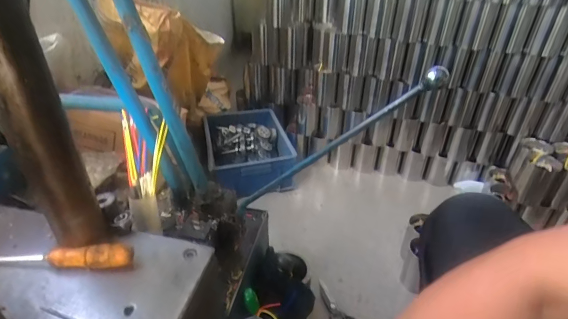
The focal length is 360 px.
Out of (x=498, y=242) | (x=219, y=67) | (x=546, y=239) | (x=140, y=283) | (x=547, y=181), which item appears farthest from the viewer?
(x=219, y=67)

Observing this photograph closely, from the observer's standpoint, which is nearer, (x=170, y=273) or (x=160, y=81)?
(x=170, y=273)

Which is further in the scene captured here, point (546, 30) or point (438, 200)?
point (438, 200)

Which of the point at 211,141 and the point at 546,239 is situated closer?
the point at 546,239

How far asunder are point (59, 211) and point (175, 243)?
0.153 m

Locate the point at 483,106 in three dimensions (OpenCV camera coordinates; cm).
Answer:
(63.2, -16.8, 115.1)

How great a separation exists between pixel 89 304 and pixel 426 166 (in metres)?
1.153

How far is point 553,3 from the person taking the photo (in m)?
1.028

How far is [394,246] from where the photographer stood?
1.138 meters

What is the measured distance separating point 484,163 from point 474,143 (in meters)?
0.077

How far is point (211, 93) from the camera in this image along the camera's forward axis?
58.16 inches

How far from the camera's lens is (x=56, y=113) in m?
0.411

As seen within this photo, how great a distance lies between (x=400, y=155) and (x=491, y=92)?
35.2 centimetres

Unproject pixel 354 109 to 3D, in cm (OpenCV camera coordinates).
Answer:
(24.7, -17.6, 127.0)

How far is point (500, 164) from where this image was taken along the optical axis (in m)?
1.205

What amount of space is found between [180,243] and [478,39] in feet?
3.578

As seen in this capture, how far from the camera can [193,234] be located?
0.649 m

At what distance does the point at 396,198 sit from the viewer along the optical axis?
1.328 m

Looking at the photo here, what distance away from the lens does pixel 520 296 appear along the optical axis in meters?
0.354

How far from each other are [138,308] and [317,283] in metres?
0.606

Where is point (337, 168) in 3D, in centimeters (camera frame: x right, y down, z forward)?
(20.3, 3.3, 137.1)

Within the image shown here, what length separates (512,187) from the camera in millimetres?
1121

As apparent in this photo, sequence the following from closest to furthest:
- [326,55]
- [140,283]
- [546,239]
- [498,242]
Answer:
[546,239] → [140,283] → [498,242] → [326,55]
